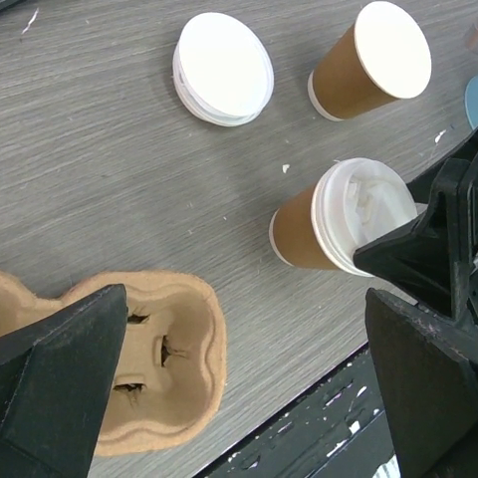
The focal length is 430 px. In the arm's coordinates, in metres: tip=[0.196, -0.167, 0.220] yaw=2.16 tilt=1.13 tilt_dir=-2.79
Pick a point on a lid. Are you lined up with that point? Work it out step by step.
Lid: at (224, 59)
Spot straight below the gripper: (148, 309)
Error right in the image: about 0.063 m
Error up in the image: about 0.218 m
Image right, in the arm's axes = (cos(yaw), sin(yaw)) = (cos(2.16), sin(2.16)) = (-0.556, 0.831)
Image up, in the arm's axes = (-sin(yaw), cos(yaw)) = (-0.831, -0.556)
Move = error right * image right + error up * image up = 0.063 * (-0.556, 0.831) + 0.218 * (-0.831, -0.556) = (-0.216, -0.069) m
New position = tip + move = (0.196, -0.167) + (-0.216, -0.069) = (-0.020, -0.236) m
Distance to move = sqrt((-0.216)^2 + (-0.069)^2) = 0.227 m
Lined up (within 0.02 m)? 0.227 >= 0.02, so no
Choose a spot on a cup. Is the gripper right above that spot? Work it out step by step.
Cup: at (373, 70)
Spot straight below the gripper: (148, 309)
Error right in the image: about 0.170 m
Error up in the image: about 0.200 m
Image right, in the arm's axes = (cos(yaw), sin(yaw)) = (cos(2.16), sin(2.16)) = (-0.556, 0.831)
Image up, in the arm's axes = (-sin(yaw), cos(yaw)) = (-0.831, -0.556)
Move = error right * image right + error up * image up = 0.170 * (-0.556, 0.831) + 0.200 * (-0.831, -0.556) = (-0.261, 0.030) m
New position = tip + move = (0.196, -0.167) + (-0.261, 0.030) = (-0.065, -0.137) m
Distance to move = sqrt((-0.261)^2 + 0.030^2) = 0.263 m
Lined up (within 0.02 m)? 0.263 >= 0.02, so no
